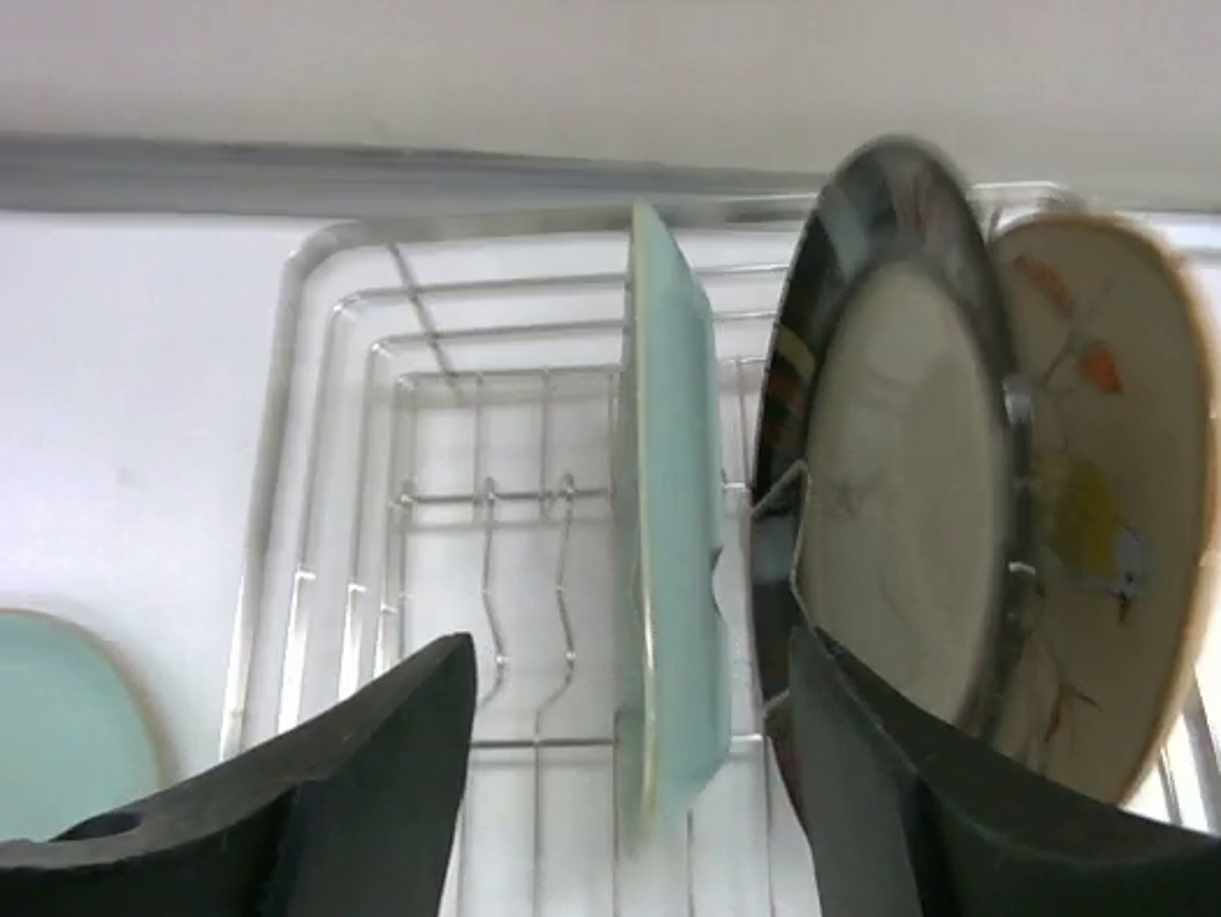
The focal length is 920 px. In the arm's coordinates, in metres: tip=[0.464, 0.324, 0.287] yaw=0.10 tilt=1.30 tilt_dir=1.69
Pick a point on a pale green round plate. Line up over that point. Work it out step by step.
Pale green round plate: pixel (33, 732)
Spot straight below the gripper: (703, 832)
Error right in the image ≈ -0.296 m
Error up in the image ≈ 0.045 m
Image right, in the arm's axes = (cos(yaw), sin(yaw)) = (cos(0.10), sin(0.10)) = (0.995, 0.100)
Image up, in the arm's axes = (-sin(yaw), cos(yaw)) = (-0.100, 0.995)
Move = error right × image right + error up × image up = -0.296 × (0.995, 0.100) + 0.045 × (-0.100, 0.995) = (-0.299, 0.015) m
Goal = tip + move = (0.464, 0.324) + (-0.299, 0.015) = (0.165, 0.339) m
Length of the move = √((-0.299)² + 0.015²) = 0.299 m
Lined up already (within 0.02 m)? 0.299 ≥ 0.02, so no
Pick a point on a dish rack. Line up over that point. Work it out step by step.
Dish rack: pixel (435, 493)
Spot straight below the gripper: (703, 832)
Error right in the image ≈ -0.122 m
Error up in the image ≈ 0.154 m
Image right, in the arm's axes = (cos(yaw), sin(yaw)) = (cos(0.10), sin(0.10)) = (0.995, 0.100)
Image up, in the arm's axes = (-sin(yaw), cos(yaw)) = (-0.100, 0.995)
Move = error right × image right + error up × image up = -0.122 × (0.995, 0.100) + 0.154 × (-0.100, 0.995) = (-0.137, 0.141) m
Goal = tip + move = (0.464, 0.324) + (-0.137, 0.141) = (0.327, 0.465) m
Length of the move = √((-0.137)² + 0.141²) = 0.197 m
Lined up already (within 0.02 m)? 0.197 ≥ 0.02, so no
